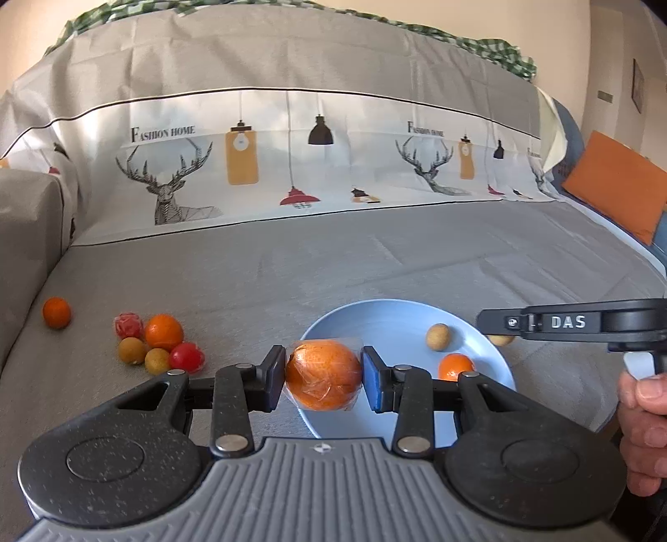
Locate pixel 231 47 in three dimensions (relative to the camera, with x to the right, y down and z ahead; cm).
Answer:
(-18.3, -45.4, 46.7)

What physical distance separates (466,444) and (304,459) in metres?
0.04

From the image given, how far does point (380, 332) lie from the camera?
1.017 feet

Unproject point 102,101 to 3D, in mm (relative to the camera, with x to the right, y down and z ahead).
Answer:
(-412, -327, 394)

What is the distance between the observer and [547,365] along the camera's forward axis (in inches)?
11.02

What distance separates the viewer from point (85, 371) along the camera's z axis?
8.78 inches

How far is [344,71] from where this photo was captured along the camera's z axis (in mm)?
574

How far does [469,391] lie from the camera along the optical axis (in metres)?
0.08

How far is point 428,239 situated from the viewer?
50.7 centimetres

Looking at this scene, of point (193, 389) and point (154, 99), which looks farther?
point (154, 99)

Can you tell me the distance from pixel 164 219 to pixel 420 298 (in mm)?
437

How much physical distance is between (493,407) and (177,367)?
0.24 meters

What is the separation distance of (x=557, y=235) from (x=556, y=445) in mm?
773

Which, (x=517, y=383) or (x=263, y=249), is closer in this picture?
(x=517, y=383)

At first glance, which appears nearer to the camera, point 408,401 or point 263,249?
point 408,401

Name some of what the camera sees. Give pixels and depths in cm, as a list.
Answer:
- plate (399,324): 31.7 cm

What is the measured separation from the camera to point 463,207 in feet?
2.16

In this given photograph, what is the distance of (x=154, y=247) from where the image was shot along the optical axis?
41.8 centimetres
